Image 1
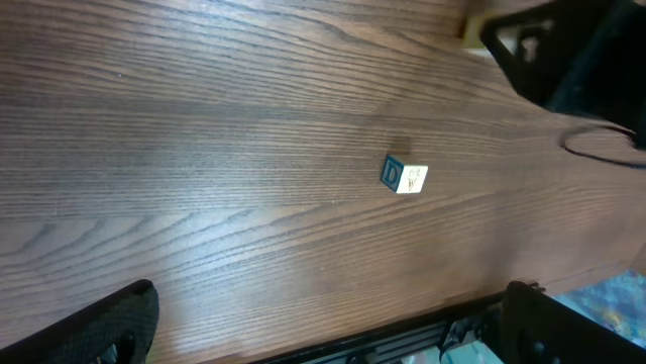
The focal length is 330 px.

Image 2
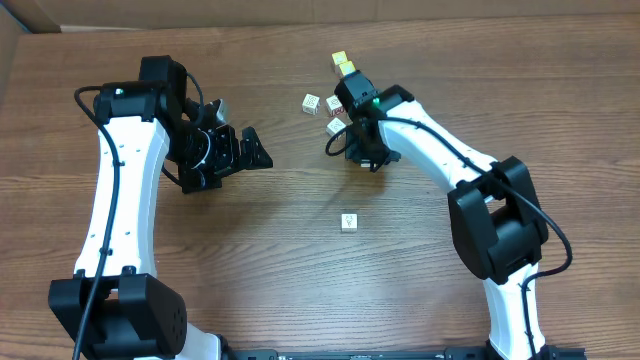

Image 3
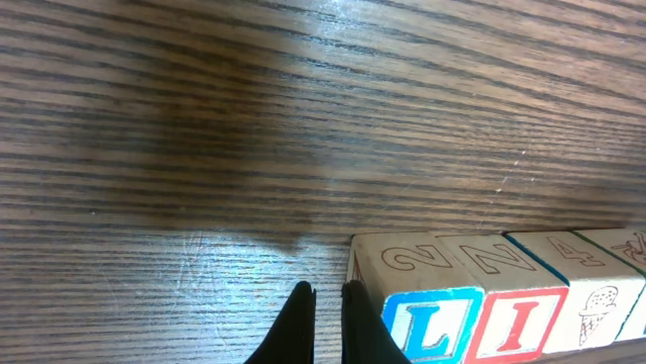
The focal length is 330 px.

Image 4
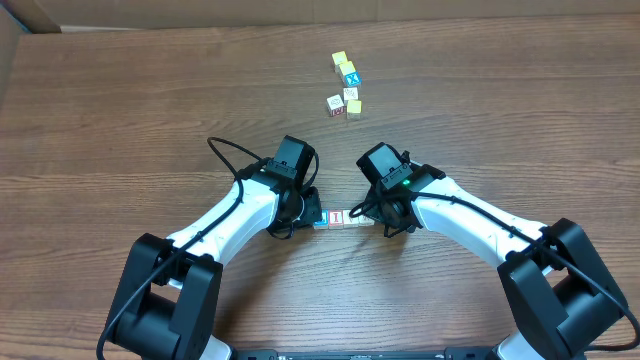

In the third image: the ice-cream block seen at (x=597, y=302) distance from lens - 10.2 cm
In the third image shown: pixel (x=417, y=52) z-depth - 9.2 cm
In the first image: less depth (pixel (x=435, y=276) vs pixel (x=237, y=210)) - pixel (x=237, y=210)
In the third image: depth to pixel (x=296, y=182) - 9.9 cm
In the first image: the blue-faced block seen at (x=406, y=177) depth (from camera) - 31.1 cm
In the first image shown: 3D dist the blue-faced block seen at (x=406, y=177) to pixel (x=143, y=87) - 22.6 cm
